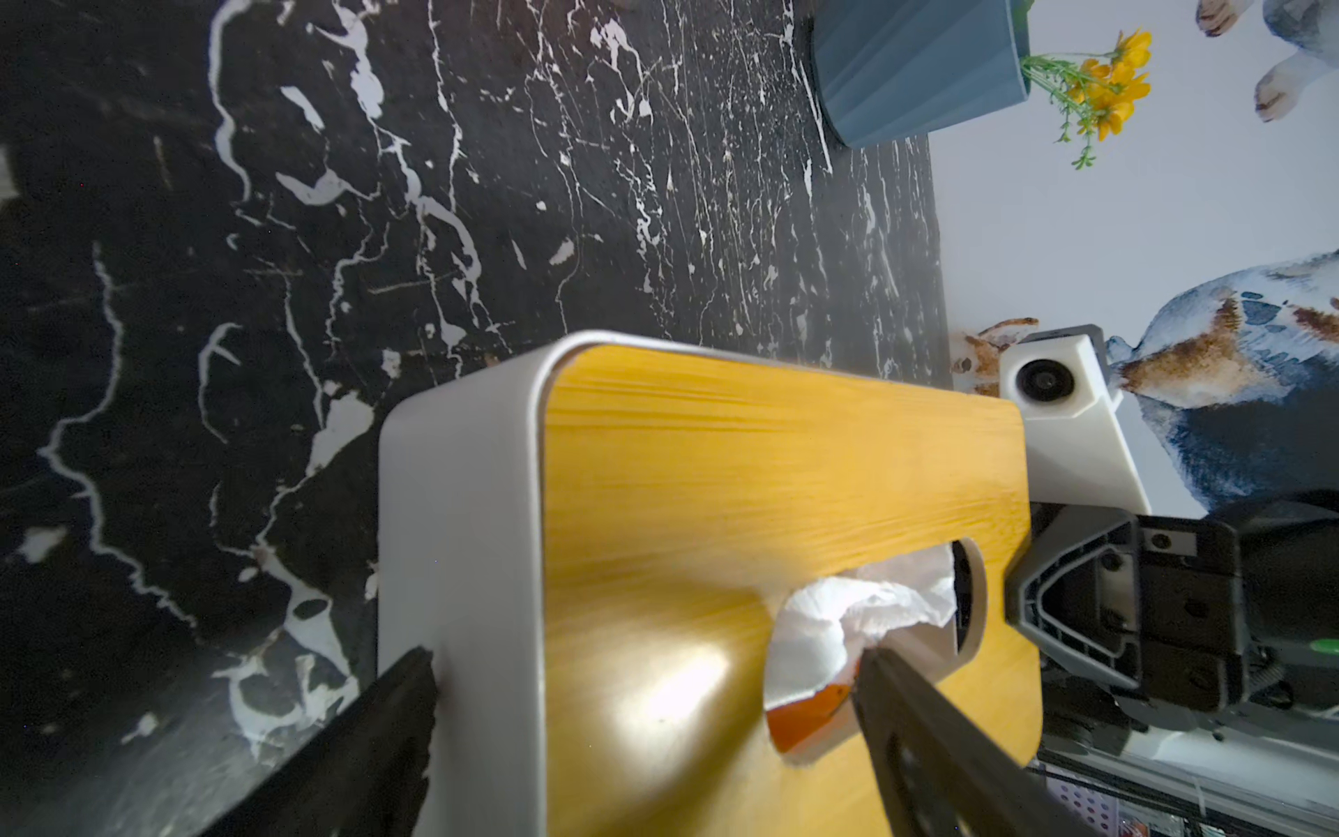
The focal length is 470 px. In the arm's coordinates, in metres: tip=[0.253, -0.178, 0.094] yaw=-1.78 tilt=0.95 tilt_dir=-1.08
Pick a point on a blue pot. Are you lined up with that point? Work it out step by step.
Blue pot: at (918, 68)
Going straight down, the gripper lands at: (655, 673)
Offset right in the image: about 0.263 m
Offset up in the image: about 0.282 m
Image right, in the arm's axes = (cos(yaw), sin(yaw)) = (cos(-1.78), sin(-1.78)) = (-0.208, -0.978)
Image up, in the arm's axes = (-sin(yaw), cos(yaw)) = (0.978, -0.208)
Move = offset right * image right + offset up * image up = 0.263 * (-0.208, -0.978) + 0.282 * (0.978, -0.208) = (0.221, -0.316) m
Goal = tip + move = (0.253, -0.178) + (0.221, -0.316) = (0.474, -0.494) m
Length of the move = sqrt(0.221^2 + (-0.316)^2) = 0.386 m
Lined up (within 0.02 m)? 0.386 >= 0.02, so no
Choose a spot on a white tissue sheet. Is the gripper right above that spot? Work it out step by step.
White tissue sheet: at (834, 620)
Going straight down, the gripper lands at: (655, 673)
Offset right in the image: about 0.045 m
Offset up in the image: about 0.002 m
Image right, in the arm's axes = (cos(yaw), sin(yaw)) = (cos(-1.78), sin(-1.78)) = (-0.208, -0.978)
Image up, in the arm's axes = (-sin(yaw), cos(yaw)) = (0.978, -0.208)
Move = offset right * image right + offset up * image up = 0.045 * (-0.208, -0.978) + 0.002 * (0.978, -0.208) = (-0.007, -0.044) m
Goal = tip + move = (0.253, -0.178) + (-0.007, -0.044) = (0.246, -0.222) m
Length of the move = sqrt((-0.007)^2 + (-0.044)^2) = 0.045 m
Lined up (within 0.02 m)? 0.045 >= 0.02, so no
